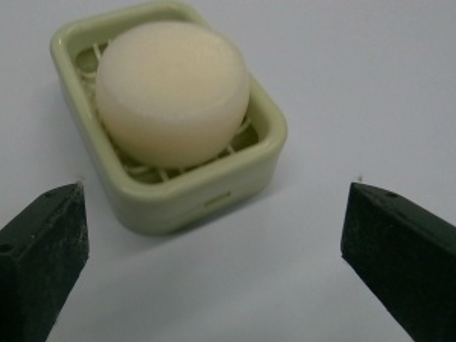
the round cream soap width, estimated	2.6 inches.
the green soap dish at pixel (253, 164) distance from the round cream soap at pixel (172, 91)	1.8 inches.
